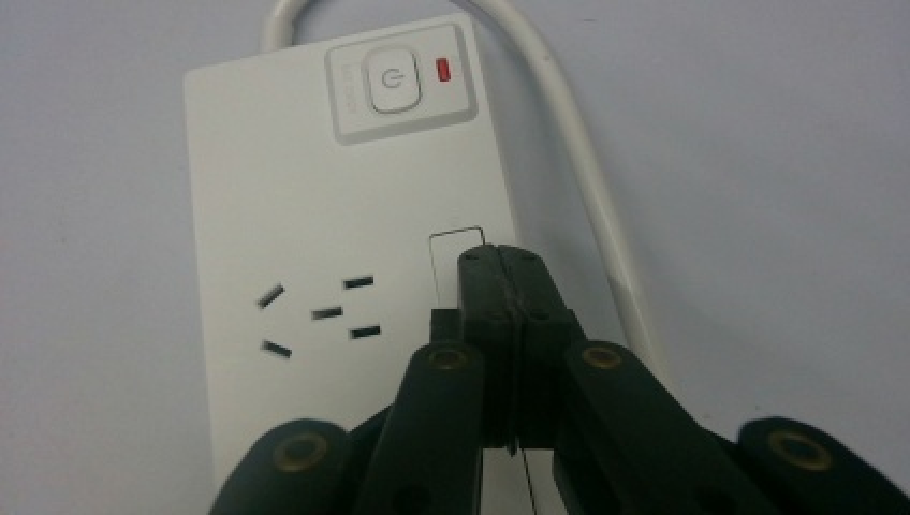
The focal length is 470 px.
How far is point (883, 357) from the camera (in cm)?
12.7
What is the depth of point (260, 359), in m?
0.12
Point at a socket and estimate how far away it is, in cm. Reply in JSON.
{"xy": [316, 314], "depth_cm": 11.8}
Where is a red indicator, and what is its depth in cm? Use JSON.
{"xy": [441, 71], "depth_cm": 12.3}
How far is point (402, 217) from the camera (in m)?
0.12
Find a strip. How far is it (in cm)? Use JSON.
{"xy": [312, 183], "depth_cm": 12.4}
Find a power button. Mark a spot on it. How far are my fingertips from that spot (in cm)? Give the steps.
Where the fingertips would meet: pixel (491, 284), depth ≈ 11.2 cm
Power button: pixel (391, 80), depth ≈ 12.3 cm
Forward = object depth - fingertip depth = 12.3 - 11.2 = 1.1 cm
Right of the fingertips ≈ -2.5 cm
Down from the fingertips ≈ -5.3 cm
Total distance = √(forward² + right² + down²) = √(1.1² + (-2.5)² + (-5.3)²) = 6.0 cm
